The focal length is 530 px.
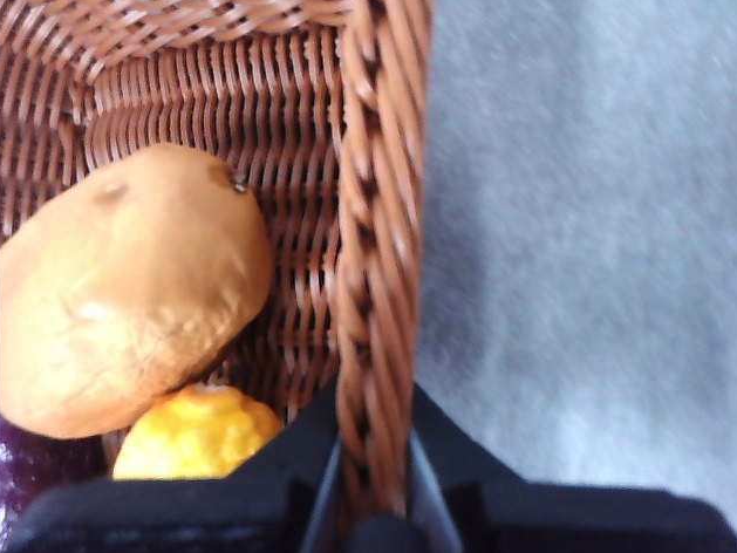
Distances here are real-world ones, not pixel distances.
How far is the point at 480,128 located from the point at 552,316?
5.6 cm

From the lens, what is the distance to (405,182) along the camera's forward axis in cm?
9.1

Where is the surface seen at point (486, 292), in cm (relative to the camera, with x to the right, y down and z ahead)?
(3.4, 0.5, 14.9)

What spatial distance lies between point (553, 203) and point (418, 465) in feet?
0.280

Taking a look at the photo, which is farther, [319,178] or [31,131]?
[31,131]

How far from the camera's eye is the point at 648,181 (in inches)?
5.14

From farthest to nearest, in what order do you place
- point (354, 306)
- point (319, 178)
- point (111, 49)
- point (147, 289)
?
point (111, 49) → point (319, 178) → point (147, 289) → point (354, 306)

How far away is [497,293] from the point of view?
0.486ft

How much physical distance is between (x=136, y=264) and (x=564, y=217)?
0.355ft

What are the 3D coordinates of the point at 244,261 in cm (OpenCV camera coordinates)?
(-3.3, -0.4, 14.0)

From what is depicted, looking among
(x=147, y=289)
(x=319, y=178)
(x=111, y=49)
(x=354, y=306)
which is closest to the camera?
(x=354, y=306)

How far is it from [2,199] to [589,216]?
20.6 centimetres

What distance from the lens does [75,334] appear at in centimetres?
12.5

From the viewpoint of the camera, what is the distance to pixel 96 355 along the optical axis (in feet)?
0.411

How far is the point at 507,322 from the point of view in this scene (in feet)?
0.482

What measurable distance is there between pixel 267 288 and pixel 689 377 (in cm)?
11.1

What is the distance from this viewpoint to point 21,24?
20.1cm

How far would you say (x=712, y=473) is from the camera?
126mm

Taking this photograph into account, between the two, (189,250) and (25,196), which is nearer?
(189,250)

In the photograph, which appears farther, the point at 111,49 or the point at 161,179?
the point at 111,49

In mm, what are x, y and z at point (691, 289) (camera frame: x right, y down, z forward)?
(78, 3, 127)

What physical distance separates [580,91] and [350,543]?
121 mm

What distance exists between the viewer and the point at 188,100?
189 millimetres
